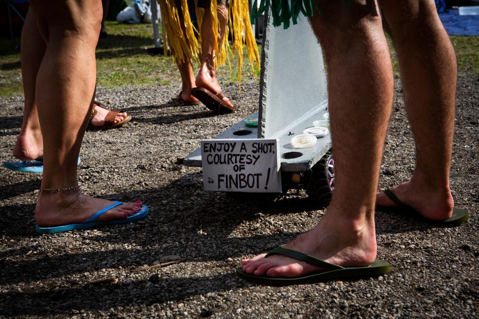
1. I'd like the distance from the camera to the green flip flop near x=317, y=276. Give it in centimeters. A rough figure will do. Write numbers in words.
one hundred forty-four centimetres
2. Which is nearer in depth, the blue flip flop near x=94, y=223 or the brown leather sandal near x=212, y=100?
the blue flip flop
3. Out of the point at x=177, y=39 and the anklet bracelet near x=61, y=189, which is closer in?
the anklet bracelet near x=61, y=189
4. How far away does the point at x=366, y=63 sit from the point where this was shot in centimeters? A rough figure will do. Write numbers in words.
one hundred thirty-eight centimetres
